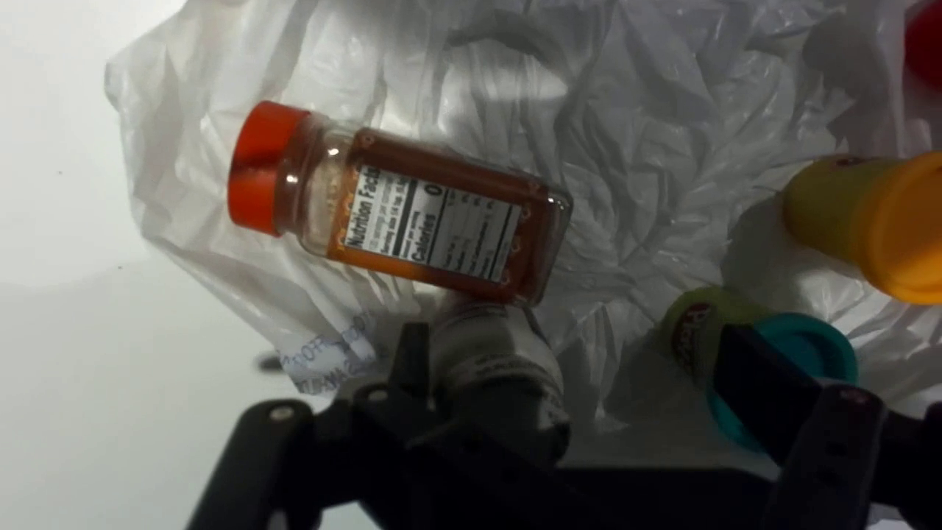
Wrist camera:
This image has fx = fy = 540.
real length of the red-capped spice jar located at (434, 214):
11 cm
nearest pick (the teal-lidded tub located at (809, 346), the pale bottle located at (493, 353)):
The pale bottle
true width of the red-capped spice jar located at (434, 214):
4 cm
